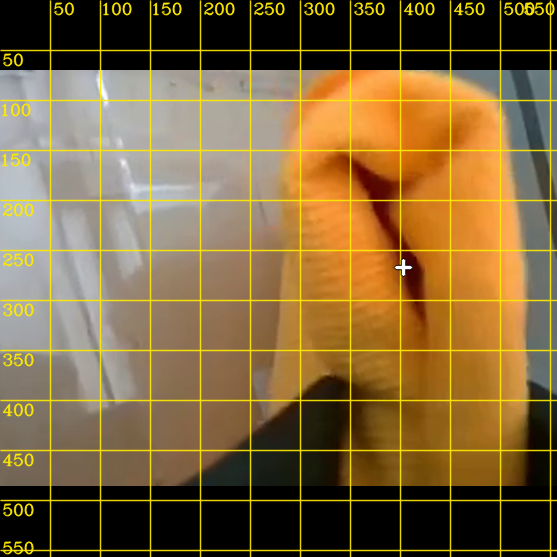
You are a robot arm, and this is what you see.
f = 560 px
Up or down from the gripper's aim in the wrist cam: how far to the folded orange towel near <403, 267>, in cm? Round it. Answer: 3 centimeters up
